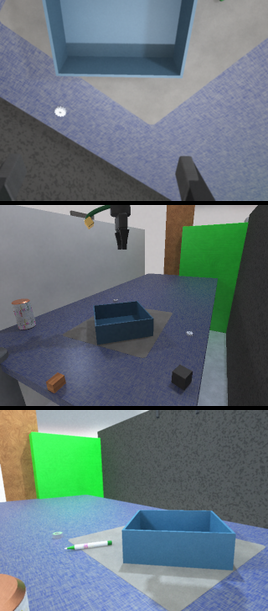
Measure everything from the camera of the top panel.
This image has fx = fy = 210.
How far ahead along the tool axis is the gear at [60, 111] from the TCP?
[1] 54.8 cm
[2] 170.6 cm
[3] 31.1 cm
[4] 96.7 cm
[3] 31.1 cm

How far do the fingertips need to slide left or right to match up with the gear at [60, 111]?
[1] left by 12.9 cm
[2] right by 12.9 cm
[1] left by 12.9 cm

